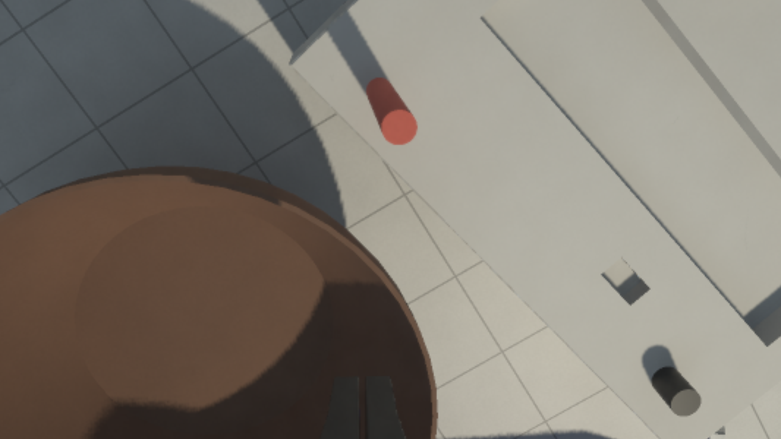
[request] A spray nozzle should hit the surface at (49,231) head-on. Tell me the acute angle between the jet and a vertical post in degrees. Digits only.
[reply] 59
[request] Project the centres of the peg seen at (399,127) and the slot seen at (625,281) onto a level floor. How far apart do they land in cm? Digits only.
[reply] 8.2
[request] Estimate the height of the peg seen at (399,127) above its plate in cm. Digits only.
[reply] 3.9
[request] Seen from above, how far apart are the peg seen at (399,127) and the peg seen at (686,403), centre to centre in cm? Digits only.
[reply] 11.3
